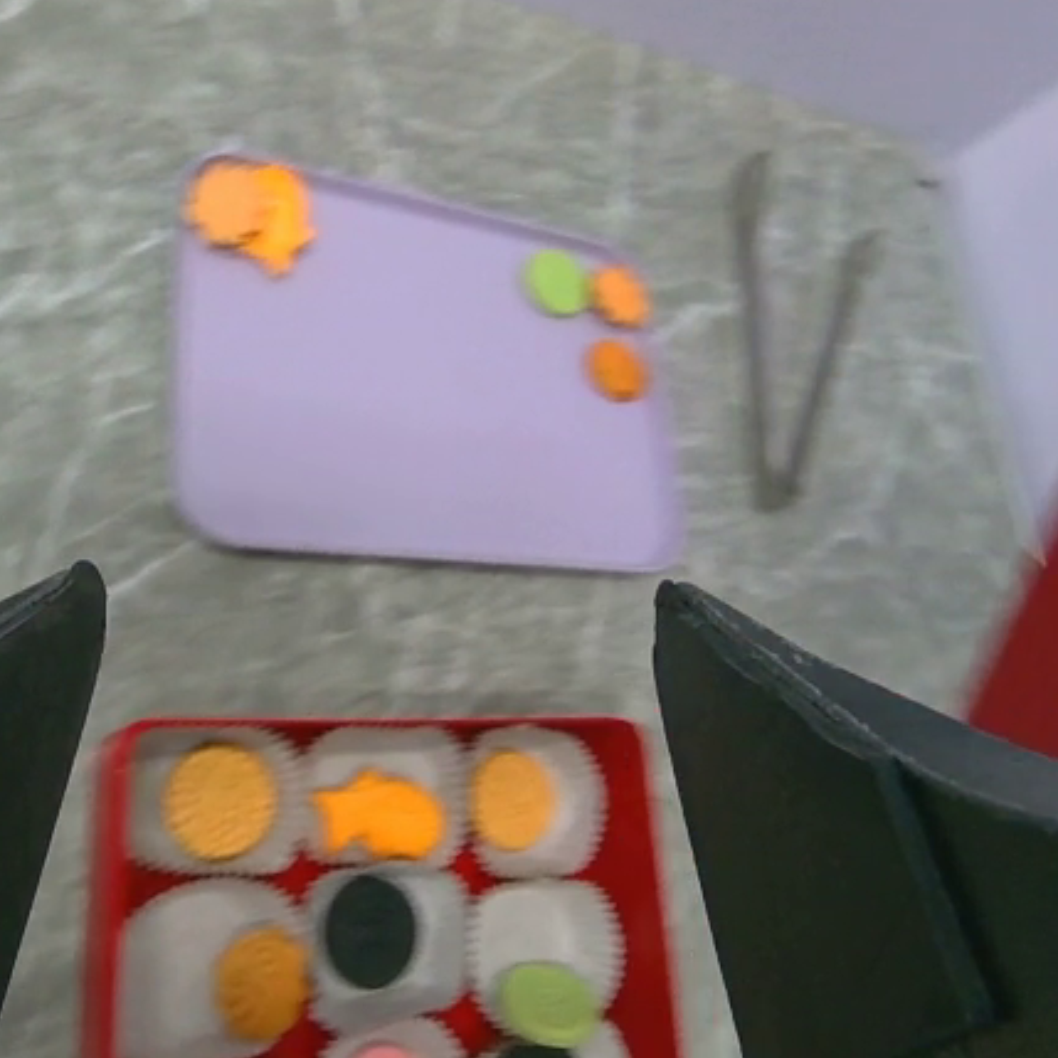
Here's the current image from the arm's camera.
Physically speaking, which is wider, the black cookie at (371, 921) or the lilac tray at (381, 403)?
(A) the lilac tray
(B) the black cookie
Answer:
A
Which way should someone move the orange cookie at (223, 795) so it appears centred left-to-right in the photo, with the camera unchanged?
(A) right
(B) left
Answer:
A
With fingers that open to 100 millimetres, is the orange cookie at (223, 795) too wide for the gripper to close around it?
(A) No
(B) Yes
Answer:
A
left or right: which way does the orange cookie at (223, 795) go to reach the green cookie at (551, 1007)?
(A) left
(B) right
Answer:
B
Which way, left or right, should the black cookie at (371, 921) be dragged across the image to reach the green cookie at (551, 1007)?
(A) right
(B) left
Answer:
A
